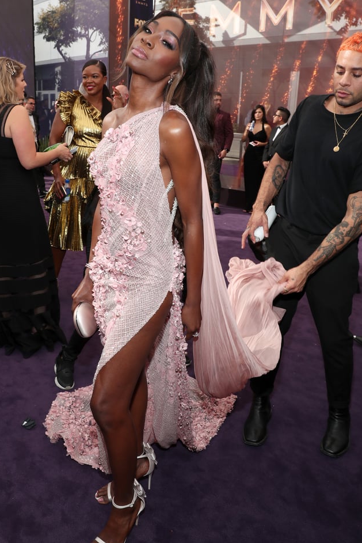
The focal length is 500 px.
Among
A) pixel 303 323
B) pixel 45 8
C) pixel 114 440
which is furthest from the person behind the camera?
pixel 45 8

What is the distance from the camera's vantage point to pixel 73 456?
2.33 m

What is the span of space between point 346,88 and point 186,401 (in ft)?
5.06

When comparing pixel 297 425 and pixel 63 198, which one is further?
pixel 63 198

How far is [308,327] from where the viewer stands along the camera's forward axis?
163 inches

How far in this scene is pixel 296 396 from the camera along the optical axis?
9.97ft

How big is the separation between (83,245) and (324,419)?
2031mm

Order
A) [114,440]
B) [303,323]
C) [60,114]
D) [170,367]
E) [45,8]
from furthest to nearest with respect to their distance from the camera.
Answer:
1. [45,8]
2. [303,323]
3. [60,114]
4. [170,367]
5. [114,440]

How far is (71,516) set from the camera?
2.02 meters

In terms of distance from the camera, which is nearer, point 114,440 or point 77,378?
point 114,440

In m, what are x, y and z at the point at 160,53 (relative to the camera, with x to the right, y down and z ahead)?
(-0.07, -0.73, 1.67)

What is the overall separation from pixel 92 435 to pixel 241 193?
8382mm

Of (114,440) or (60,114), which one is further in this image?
(60,114)

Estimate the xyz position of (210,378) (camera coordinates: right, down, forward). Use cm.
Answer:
(13, 47, 220)

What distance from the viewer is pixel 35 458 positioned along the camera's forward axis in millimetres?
2354

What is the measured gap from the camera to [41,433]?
2543mm

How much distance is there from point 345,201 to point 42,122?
474 inches

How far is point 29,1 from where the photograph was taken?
35.3 feet

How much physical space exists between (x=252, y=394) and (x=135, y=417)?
1.20m

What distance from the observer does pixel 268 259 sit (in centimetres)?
235

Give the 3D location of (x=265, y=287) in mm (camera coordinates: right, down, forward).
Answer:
(387, 71, 2283)

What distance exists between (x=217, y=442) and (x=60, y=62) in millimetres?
12048

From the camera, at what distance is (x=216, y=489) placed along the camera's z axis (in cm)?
223
